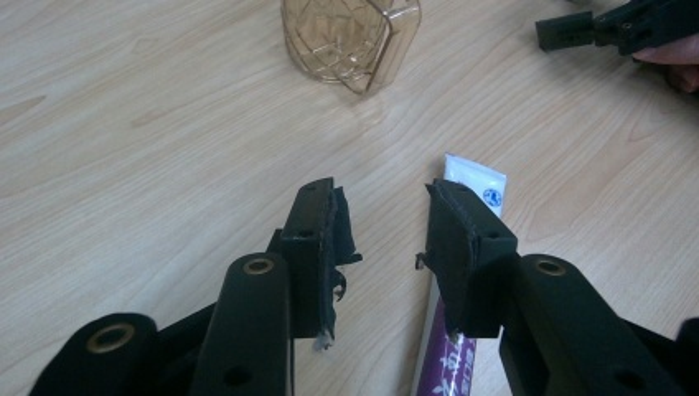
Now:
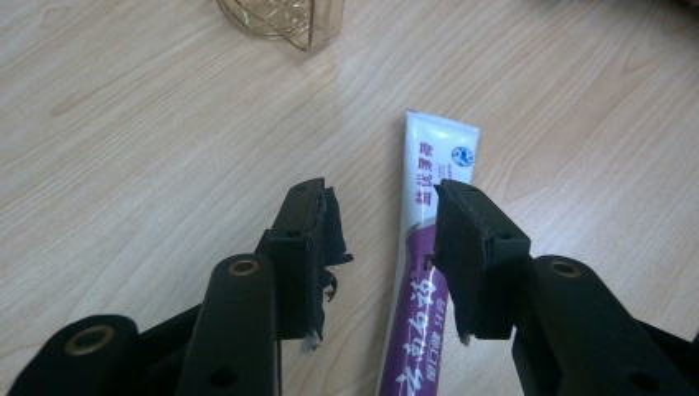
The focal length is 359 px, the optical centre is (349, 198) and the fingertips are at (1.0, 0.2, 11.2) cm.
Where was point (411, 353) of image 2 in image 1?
[447, 367]
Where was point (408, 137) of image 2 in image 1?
[446, 176]
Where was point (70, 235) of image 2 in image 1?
[134, 233]
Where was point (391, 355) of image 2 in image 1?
[427, 368]
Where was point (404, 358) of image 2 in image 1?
[441, 371]
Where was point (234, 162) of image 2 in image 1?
[289, 183]
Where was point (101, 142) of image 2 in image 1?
[172, 154]
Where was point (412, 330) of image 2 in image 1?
[449, 346]
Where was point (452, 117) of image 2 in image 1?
[483, 164]
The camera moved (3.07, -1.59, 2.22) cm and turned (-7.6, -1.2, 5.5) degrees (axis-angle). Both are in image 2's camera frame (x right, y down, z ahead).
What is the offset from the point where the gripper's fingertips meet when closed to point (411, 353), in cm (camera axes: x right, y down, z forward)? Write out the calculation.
In image 1: (447, 367)
Lens distortion: small
With the camera's turn undone = (447, 367) rotated by (7.6, 1.2, -5.5) degrees = (463, 303)
Disparity in x = 463 − 411 = 52 px
Pixels from centre = 463 − 349 = 114 px
Depth = (focal length × move right − pixels from centre × move ahead) / disparity = (359 × 3.07 − 114 × 2.22) / 52 = (1102.13 − 253.08) / 52 = 849.05 / 52 = 16.3 cm
Right of the camera = (x − centre x) × depth / focal length = (411 − 349) × 16.3 / 359 = 2.8 cm
Down from the camera = (y − centre y) × depth / focal length = (353 − 198) × 16.3 / 359 = 7.0 cm
Offset = (right, down, depth) − fingertips = (2.8, 7.0, 16.3) − (1.0, 0.2, 11.2) = (1.8, 6.8, 5.1) cm
Is that point where the fingertips would close? no
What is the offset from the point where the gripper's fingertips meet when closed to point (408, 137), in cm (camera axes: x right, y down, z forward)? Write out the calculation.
In image 1: (446, 176)
Lens distortion: small
With the camera's turn undone = (446, 176) rotated by (7.6, 1.2, -5.5) degrees = (451, 117)
Disparity in x = 451 − 408 = 43 px
Pixels from centre = 451 − 349 = 102 px
Depth = (focal length × move right − pixels from centre × move ahead) / disparity = (359 × 3.07 − 102 × 2.22) / 43 = (1102.13 − 226.44) / 43 = 875.69 / 43 = 20.4 cm
Right of the camera = (x − centre x) × depth / focal length = (408 − 349) × 20.4 / 359 = 3.4 cm
Down from the camera = (y − centre y) × depth / focal length = (137 − 198) × 20.4 / 359 = -3.5 cm
Offset = (right, down, depth) − fingertips = (3.4, -3.5, 20.4) − (1.0, 0.2, 11.2) = (2.4, -3.7, 9.2) cm
Is that point where the fingertips would close? no
